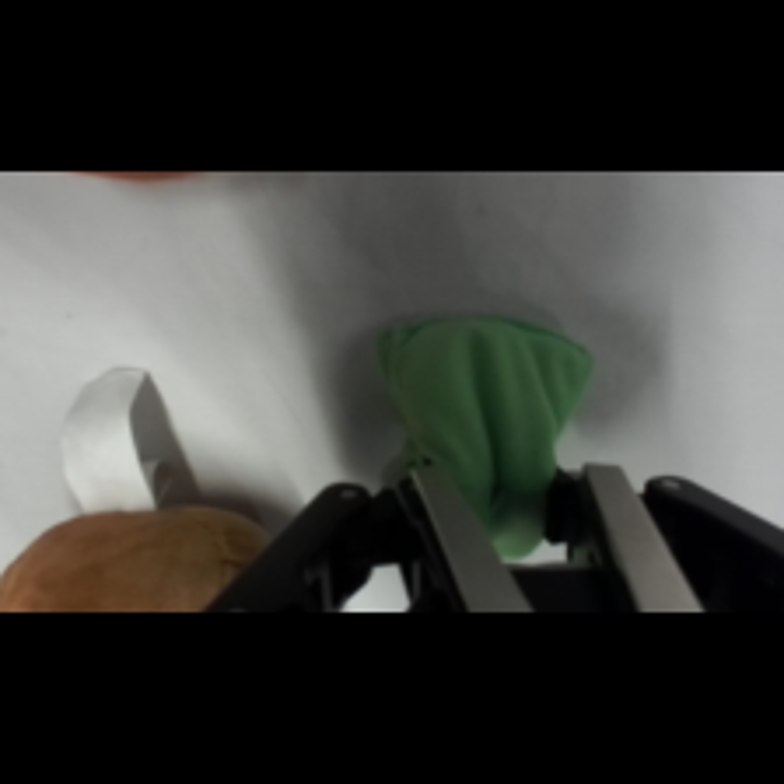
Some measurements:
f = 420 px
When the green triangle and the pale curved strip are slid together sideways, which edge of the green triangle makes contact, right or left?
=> Left
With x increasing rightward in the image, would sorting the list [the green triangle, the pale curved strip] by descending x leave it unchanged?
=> Yes
